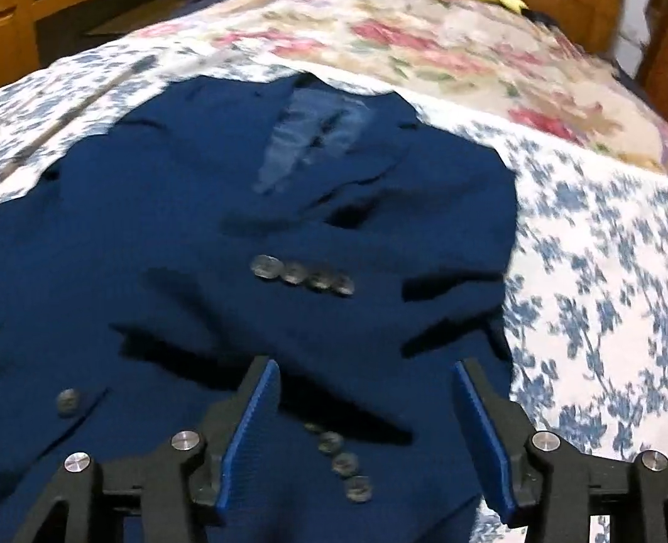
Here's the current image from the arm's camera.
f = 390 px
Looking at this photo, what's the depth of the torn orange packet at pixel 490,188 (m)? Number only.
Not in this picture.
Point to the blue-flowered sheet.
620,248
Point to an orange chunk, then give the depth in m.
No orange chunk in this image.
